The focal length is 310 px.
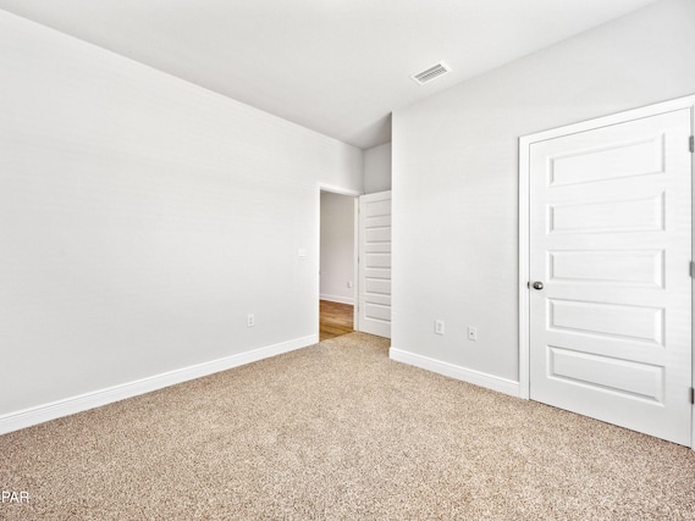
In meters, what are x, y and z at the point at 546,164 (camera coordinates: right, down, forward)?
(1.48, -0.73, 2.41)

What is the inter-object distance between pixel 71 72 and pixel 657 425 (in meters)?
4.54

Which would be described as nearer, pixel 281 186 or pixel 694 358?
pixel 694 358

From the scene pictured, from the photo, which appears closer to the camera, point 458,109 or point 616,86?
point 616,86

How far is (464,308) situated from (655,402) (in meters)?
1.28

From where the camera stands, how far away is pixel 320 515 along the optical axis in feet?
4.37

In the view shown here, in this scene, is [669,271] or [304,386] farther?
[304,386]

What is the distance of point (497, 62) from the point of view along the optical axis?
2561 millimetres

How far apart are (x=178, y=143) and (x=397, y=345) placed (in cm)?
288

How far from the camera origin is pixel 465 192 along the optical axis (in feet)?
9.34

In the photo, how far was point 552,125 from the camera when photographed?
2386mm

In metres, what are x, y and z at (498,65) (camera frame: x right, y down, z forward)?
(1.22, -1.60, 2.60)

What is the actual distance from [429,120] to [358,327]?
2.83m

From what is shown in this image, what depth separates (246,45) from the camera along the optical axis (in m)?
2.25

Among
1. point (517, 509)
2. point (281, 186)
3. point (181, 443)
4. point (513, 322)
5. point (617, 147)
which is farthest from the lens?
point (281, 186)

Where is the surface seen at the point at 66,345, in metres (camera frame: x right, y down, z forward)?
(-1.98, 0.60, 2.08)

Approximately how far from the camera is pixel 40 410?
1.97m

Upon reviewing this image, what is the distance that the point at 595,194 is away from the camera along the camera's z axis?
221 cm

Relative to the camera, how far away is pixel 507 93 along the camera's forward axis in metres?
2.60

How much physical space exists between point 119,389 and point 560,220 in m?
3.57

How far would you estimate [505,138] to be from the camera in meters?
2.61

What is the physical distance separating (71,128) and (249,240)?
5.28ft

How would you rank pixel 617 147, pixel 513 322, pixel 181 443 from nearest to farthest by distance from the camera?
pixel 181 443 < pixel 617 147 < pixel 513 322
